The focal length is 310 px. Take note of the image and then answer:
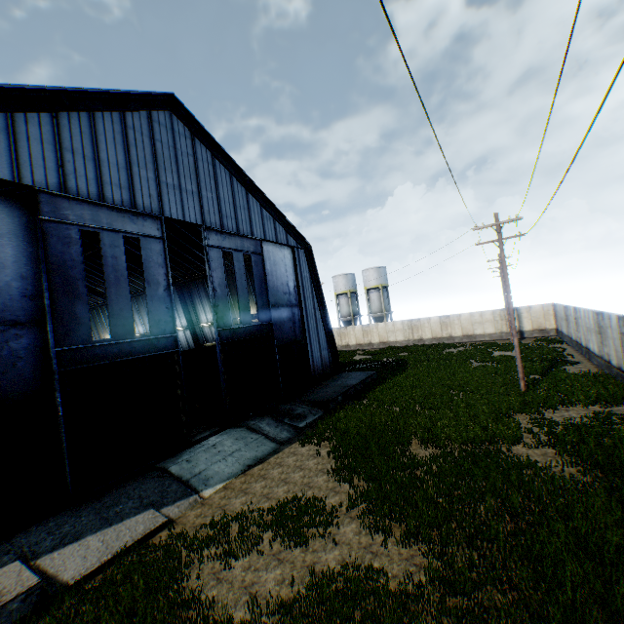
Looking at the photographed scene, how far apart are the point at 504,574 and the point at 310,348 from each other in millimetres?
18401

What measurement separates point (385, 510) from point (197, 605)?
4.75 m

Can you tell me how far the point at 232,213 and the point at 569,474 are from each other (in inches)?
739

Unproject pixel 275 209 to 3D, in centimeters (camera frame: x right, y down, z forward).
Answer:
(-257, -724, 2197)

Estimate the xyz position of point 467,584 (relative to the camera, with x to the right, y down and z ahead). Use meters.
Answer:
(2.91, 5.09, 5.83)

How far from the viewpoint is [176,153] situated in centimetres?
1570

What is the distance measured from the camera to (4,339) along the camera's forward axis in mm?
9805

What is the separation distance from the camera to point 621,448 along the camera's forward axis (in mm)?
9828

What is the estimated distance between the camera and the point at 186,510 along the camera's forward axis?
1013 cm

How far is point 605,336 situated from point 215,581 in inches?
848

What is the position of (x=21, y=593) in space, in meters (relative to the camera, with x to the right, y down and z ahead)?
(-6.18, 5.99, 6.65)

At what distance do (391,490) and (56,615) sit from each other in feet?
26.5

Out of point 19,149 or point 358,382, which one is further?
point 358,382

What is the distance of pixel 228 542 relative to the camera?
820 centimetres

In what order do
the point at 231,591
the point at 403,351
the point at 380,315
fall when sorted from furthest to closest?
the point at 380,315 → the point at 403,351 → the point at 231,591

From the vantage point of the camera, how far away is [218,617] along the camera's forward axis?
6172 millimetres

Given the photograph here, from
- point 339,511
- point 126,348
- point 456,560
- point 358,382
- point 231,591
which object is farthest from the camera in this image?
point 358,382

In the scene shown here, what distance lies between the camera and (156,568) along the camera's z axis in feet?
24.0

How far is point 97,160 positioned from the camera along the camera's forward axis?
12422mm

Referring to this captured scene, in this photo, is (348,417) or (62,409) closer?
(62,409)

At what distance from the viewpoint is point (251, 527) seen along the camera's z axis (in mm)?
8805

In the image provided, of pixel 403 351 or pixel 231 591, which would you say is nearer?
pixel 231 591

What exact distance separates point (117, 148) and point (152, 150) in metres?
1.72
